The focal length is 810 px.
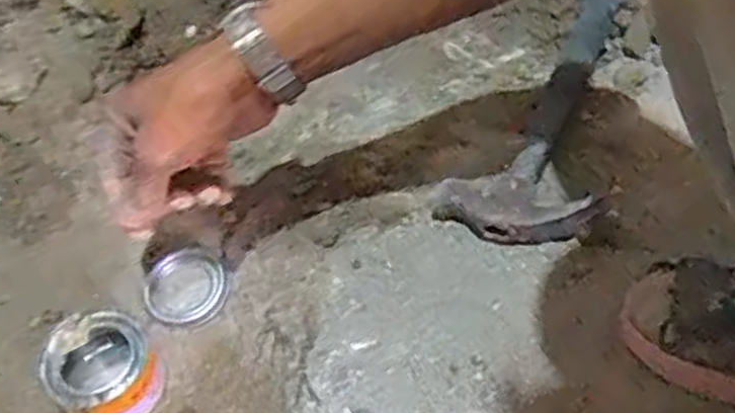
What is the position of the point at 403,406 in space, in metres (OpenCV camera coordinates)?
(0.024, 0.132, 0.531)

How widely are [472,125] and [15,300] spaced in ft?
1.25

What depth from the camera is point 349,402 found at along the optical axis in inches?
21.31

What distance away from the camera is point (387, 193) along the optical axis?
651mm

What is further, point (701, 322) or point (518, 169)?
point (518, 169)

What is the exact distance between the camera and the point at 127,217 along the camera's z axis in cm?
52.5

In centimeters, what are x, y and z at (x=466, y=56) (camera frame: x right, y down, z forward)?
(9.1, -13.8, 74.1)

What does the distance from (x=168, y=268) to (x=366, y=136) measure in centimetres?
19.3

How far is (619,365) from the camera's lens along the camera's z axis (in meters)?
0.52

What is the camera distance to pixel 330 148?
2.242 feet

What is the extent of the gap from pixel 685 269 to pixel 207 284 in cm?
34.7

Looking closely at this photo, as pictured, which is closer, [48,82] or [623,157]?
[623,157]

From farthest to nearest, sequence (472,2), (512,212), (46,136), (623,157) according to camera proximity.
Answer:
(46,136)
(623,157)
(512,212)
(472,2)

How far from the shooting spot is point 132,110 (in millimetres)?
502

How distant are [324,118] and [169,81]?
23.0 centimetres

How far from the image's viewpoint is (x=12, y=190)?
70.1cm

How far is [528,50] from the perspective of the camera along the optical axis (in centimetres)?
73.6

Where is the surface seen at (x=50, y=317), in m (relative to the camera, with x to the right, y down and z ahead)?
(-0.231, 0.081, 0.615)

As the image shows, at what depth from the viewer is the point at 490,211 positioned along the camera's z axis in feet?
1.95

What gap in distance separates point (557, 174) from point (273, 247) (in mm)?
232

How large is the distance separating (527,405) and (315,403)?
14.2cm

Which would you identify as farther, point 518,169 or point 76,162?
point 76,162

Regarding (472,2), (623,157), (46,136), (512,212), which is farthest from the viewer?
(46,136)
